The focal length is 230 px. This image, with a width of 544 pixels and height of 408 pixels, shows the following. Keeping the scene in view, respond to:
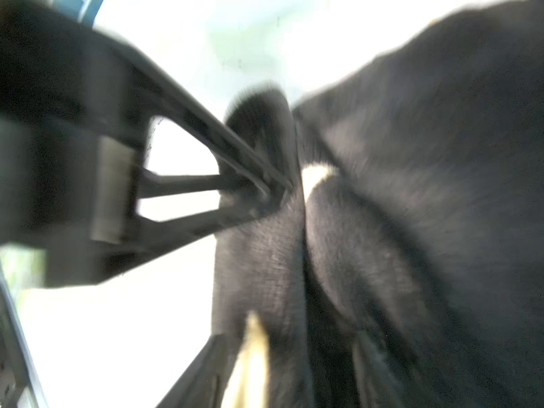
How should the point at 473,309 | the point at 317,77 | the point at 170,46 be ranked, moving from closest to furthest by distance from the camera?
the point at 473,309 < the point at 317,77 < the point at 170,46

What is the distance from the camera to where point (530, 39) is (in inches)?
3.39

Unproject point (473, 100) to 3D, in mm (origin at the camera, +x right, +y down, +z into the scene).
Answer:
(82, -39, 90)

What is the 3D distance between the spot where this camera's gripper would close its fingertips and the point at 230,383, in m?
0.04

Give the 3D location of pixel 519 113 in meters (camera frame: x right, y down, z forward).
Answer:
(0.092, -0.032, 0.081)

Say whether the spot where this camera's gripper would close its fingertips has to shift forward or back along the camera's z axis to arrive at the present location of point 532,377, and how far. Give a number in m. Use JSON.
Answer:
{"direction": "back", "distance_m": 0.025}

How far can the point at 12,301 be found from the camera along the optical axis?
34.1 cm

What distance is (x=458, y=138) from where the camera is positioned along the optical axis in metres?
0.09

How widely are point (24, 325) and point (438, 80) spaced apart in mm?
486

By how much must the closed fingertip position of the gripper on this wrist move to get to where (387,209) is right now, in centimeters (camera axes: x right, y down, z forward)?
(4.7, -5.0, 0.7)

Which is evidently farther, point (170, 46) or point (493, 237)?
point (170, 46)

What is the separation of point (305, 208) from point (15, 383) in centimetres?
39.3

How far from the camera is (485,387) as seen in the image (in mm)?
74

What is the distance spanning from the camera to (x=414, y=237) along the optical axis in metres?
0.09

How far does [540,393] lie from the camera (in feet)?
0.22

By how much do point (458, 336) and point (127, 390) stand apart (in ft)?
0.80

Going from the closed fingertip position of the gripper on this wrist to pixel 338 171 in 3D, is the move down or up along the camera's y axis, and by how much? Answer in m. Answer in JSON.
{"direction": "up", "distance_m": 0.069}

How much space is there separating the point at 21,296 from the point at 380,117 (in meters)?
0.48

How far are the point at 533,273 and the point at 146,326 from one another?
0.25 meters

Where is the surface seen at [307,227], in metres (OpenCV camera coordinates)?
(0.019, 0.012, 0.123)

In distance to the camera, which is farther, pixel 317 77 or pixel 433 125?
pixel 317 77

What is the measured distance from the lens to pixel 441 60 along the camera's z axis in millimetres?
104

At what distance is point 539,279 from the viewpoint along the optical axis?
72mm

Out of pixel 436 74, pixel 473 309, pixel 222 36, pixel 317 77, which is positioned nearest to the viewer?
pixel 473 309

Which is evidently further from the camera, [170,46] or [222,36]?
[170,46]

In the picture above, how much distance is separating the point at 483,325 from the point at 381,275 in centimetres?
3.6

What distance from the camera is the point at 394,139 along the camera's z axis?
106mm
